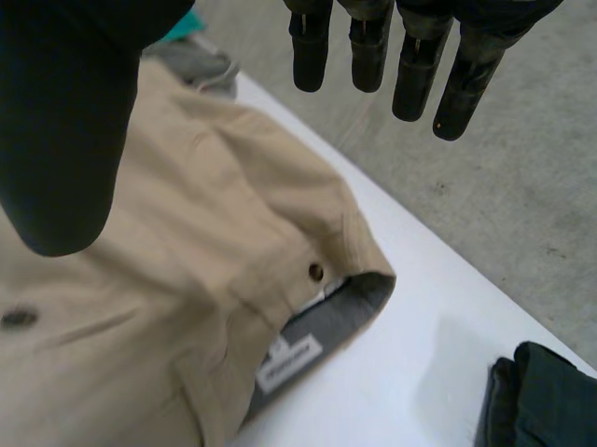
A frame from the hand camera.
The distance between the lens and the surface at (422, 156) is 68.0 cm.
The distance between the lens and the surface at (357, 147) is 74.3 cm.
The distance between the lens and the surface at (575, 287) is 59.3 cm.
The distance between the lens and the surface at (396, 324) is 40.2 cm.
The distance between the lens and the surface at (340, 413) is 28.0 cm.
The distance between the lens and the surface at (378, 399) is 30.9 cm.
